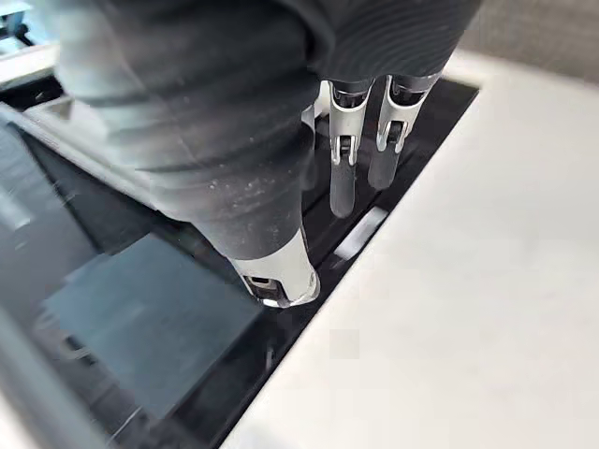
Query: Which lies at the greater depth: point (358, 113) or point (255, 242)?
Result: Point (358, 113)
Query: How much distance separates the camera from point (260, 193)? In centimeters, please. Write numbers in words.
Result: Six centimetres
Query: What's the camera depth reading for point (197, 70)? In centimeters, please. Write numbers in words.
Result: Four centimetres
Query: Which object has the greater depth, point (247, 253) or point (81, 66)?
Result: Point (247, 253)
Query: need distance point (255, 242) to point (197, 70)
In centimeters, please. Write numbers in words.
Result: Four centimetres
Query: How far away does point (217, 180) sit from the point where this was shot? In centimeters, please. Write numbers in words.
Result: Six centimetres
